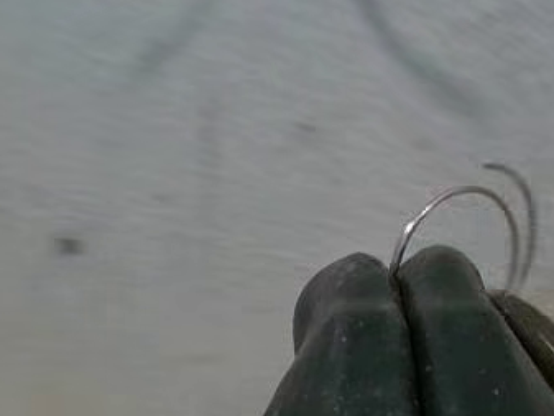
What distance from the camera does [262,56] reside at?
149mm

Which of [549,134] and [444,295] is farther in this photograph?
[549,134]

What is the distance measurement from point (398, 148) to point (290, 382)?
0.283ft

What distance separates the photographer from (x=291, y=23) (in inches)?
5.80

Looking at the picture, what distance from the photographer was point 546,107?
0.422ft

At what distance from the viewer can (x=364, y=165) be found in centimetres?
14.7

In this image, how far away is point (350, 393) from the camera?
62 mm

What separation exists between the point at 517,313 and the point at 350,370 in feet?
0.154

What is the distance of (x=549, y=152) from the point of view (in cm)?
12.9

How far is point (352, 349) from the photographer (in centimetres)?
6.8

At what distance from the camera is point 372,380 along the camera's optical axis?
6.3 centimetres

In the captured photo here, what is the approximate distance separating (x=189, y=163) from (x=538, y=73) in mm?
85

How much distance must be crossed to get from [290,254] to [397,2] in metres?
0.063

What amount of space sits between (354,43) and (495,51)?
0.030m

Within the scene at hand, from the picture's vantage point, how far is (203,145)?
16.5 cm

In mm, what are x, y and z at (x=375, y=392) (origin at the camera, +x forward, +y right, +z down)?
(62, 9, 18)

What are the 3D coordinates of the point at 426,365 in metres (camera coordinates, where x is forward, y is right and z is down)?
(0.066, 0.015, 0.016)

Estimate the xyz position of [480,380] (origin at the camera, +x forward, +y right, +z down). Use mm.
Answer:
(62, 20, 17)

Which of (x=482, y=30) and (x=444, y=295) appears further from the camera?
(x=482, y=30)
